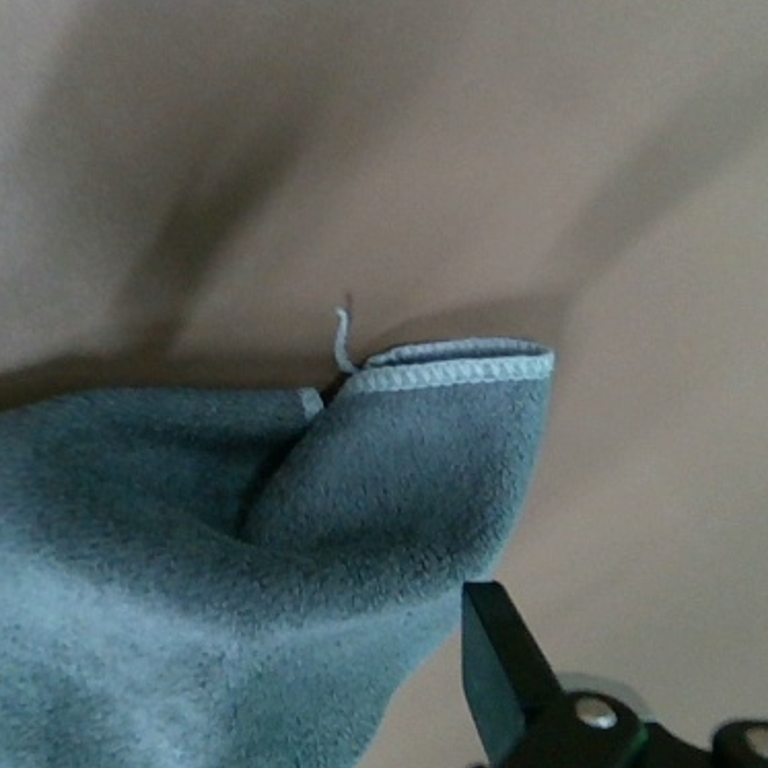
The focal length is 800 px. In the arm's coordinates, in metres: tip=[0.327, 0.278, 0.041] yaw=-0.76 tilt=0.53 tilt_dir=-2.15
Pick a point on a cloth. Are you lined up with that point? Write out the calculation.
Cloth: at (219, 633)
Where the gripper would land: (228, 566)
Gap right in the image ≈ -0.003 m
Gap up in the image ≈ -0.011 m
Image right, in the arm's axes = (cos(yaw), sin(yaw)) = (cos(-0.76), sin(-0.76)) = (0.725, -0.689)
Image up, in the arm's axes = (-sin(yaw), cos(yaw)) = (0.689, 0.725)
Move = gap right · image right + gap up · image up = -0.003 · (0.725, -0.689) + (-0.011) · (0.689, 0.725) = (-0.010, -0.006) m
New position = tip + move = (0.327, 0.278) + (-0.010, -0.006) = (0.317, 0.272) m
Length of the move = √((-0.010)² + (-0.006)²) = 0.012 m
Lined up (within 0.02 m)? 0.012 < 0.02, so yes
